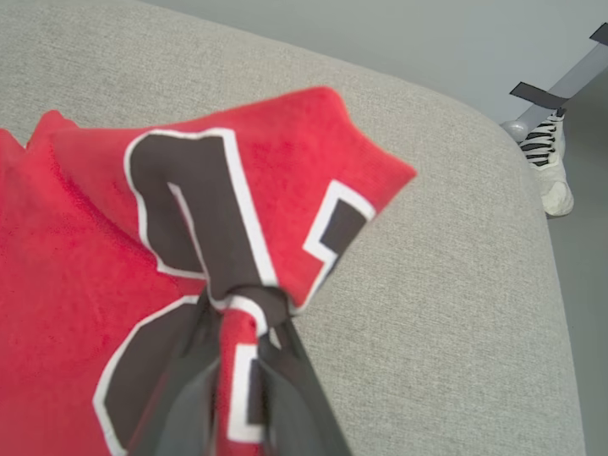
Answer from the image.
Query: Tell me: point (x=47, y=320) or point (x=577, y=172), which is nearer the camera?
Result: Point (x=47, y=320), by the look of it.
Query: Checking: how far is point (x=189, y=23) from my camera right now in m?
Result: It's 0.347 m away.
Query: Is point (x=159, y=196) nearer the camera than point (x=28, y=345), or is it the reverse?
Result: It looks like point (x=159, y=196) is nearer.
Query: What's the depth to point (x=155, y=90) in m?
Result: Close to 0.281 m.
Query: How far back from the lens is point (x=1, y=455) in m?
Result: It's roughly 0.117 m from the lens.
